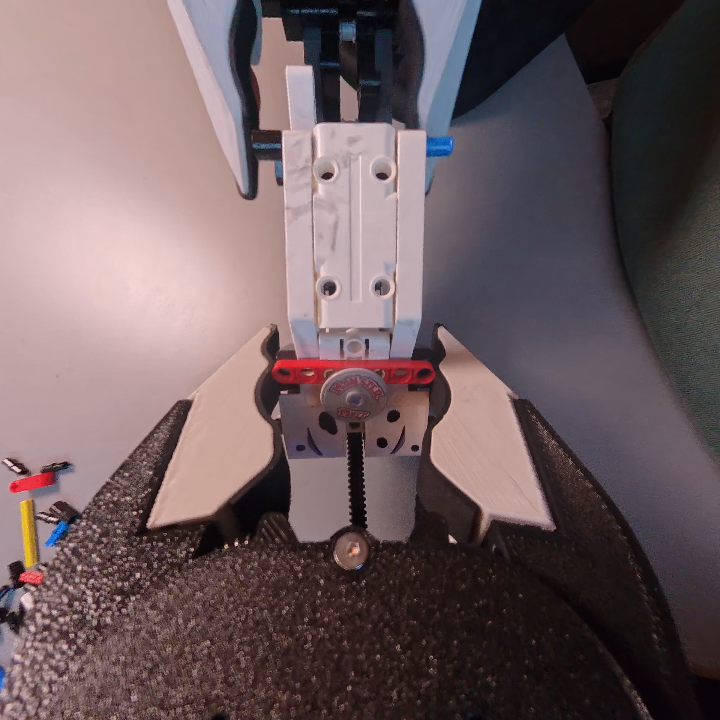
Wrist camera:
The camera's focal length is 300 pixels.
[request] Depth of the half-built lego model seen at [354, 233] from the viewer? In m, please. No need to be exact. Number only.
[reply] 0.09
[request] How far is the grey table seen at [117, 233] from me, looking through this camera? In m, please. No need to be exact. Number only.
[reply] 0.22
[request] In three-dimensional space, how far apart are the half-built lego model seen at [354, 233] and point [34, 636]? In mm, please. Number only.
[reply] 100
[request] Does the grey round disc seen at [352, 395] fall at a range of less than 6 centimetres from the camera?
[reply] Nope
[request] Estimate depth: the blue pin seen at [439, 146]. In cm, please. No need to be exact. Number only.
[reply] 9
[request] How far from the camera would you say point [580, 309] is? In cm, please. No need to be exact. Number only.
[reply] 17
